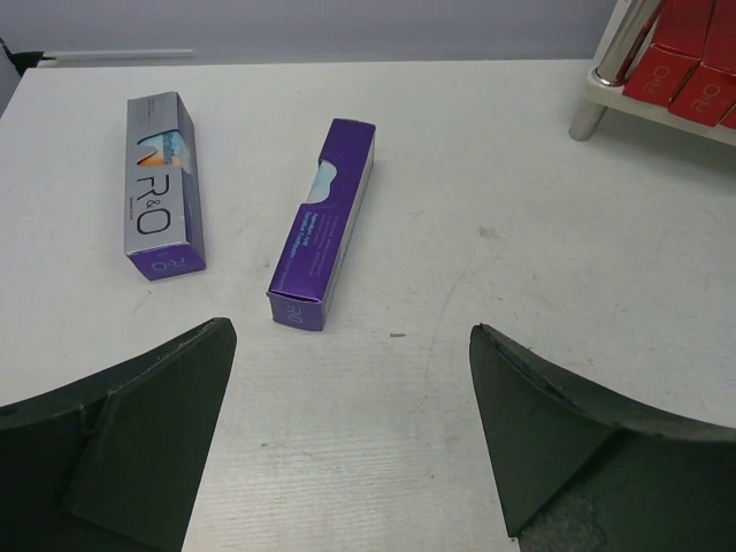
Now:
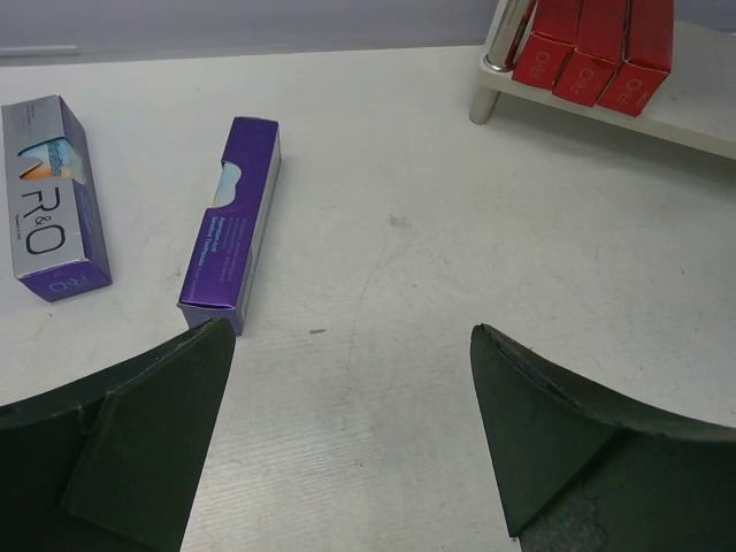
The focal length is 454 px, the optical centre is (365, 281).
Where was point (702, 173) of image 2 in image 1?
out of view
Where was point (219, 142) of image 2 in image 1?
[316, 141]
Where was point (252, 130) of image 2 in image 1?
[349, 132]
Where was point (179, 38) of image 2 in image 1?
[286, 44]
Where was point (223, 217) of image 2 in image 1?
[316, 213]
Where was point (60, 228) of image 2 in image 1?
[167, 212]
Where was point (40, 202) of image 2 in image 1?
[152, 187]
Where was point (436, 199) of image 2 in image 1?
[529, 213]
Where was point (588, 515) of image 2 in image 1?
on the gripper
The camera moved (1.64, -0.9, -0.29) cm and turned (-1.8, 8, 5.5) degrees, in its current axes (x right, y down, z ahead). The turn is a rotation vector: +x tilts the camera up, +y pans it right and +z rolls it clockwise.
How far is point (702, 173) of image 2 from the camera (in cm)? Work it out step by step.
Same point in image 1: out of view, so can't triangulate
Depth by eye ≈ 48.2 cm
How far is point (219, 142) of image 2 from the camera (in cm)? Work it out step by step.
Same point in image 1: (316, 141)
Lens distortion: small
Without the rotation = (316, 141) rotated by (1.8, -8, -5.5) degrees = (235, 130)
Parallax in x = 235 - 219 = 16 px
Pixels from centre = 235 - 365 = -130 px
Depth = (focal length * move right - pixels from centre * move ahead) / parallax = (454 * 1.64 - (-130) * (-0.29)) / 16 = (744.56 - 37.7) / 16 = 706.86 / 16 = 44.2 cm
